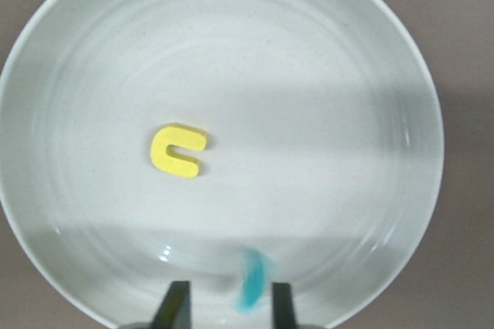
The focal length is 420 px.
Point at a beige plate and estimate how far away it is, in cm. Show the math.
Location: (290, 56)
Edge pixels: (1, 73), (433, 209)
Apparent span = sqrt((433 - 1)**2 + (209 - 73)**2) = 453 px
Physical span ~ 19.5 cm
Distance from the camera = focal length * physical span / apparent span = 420 * 19.5 / 453 = 18.1 cm
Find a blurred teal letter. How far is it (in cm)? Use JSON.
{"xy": [252, 278], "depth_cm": 22.3}
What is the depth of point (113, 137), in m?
0.20
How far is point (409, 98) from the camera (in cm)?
18.4
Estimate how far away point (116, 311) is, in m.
0.22
